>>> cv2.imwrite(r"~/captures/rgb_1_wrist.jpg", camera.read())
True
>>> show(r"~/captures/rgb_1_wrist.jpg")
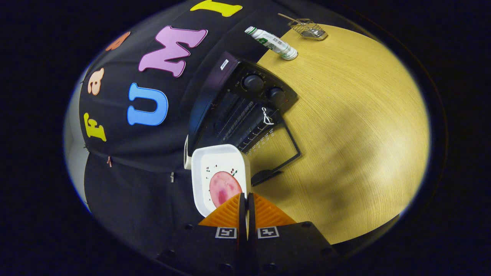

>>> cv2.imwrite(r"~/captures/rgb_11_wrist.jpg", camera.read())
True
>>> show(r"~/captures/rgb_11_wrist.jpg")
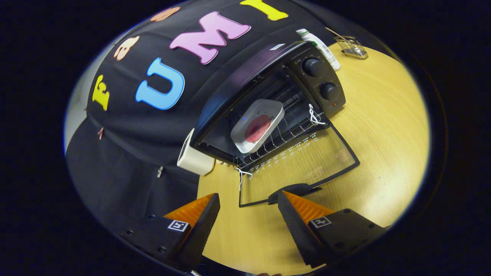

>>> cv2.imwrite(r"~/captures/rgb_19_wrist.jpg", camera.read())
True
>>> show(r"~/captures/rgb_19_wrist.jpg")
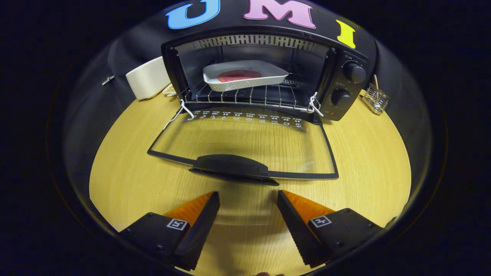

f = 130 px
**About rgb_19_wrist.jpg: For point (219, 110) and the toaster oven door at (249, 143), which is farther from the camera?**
point (219, 110)

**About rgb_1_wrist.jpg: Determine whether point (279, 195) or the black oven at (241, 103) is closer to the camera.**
point (279, 195)

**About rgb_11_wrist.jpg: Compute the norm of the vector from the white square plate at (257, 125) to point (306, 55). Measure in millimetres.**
213 mm

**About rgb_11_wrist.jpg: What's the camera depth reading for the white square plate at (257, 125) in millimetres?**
304 mm

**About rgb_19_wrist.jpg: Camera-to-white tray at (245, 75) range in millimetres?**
201 mm

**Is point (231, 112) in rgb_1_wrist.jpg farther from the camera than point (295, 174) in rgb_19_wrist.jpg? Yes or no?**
yes

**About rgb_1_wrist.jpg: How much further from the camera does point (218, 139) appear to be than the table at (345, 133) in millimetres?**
312 mm

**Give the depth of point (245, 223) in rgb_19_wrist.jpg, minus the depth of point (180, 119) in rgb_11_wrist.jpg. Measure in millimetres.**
-566 mm

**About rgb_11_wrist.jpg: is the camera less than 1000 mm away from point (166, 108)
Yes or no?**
yes

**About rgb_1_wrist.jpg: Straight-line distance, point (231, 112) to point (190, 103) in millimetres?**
405 mm

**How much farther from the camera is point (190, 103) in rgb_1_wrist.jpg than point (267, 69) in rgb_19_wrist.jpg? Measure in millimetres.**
465 mm

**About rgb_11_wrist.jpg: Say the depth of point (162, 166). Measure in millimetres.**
900 mm

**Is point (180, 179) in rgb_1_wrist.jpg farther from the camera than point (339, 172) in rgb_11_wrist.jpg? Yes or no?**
yes

